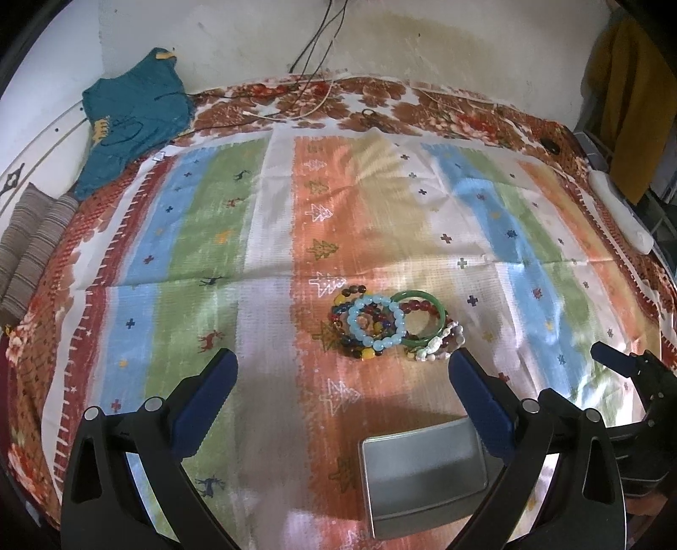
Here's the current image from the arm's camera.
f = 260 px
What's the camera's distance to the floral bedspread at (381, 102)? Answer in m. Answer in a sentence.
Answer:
It's about 0.661 m away.
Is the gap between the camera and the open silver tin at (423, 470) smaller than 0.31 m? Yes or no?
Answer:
yes
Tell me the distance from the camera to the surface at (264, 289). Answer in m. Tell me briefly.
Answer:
Roughly 0.295 m from the viewpoint.
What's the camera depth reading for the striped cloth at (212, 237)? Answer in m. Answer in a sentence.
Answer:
I'd say 0.343 m.
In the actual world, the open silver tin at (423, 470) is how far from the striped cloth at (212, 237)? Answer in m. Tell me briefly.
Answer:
Around 0.395 m.
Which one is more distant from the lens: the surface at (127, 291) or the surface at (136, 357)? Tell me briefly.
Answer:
Looks like the surface at (127, 291).
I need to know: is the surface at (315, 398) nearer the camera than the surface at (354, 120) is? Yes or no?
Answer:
yes
